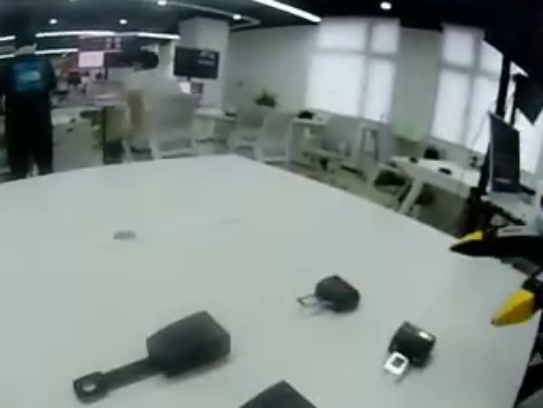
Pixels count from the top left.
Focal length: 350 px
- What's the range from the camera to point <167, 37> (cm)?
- 618 cm.
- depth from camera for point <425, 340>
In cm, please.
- 36 cm.
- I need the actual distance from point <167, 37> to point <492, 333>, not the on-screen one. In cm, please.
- 706 cm.
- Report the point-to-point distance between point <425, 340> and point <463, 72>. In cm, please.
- 502 cm.
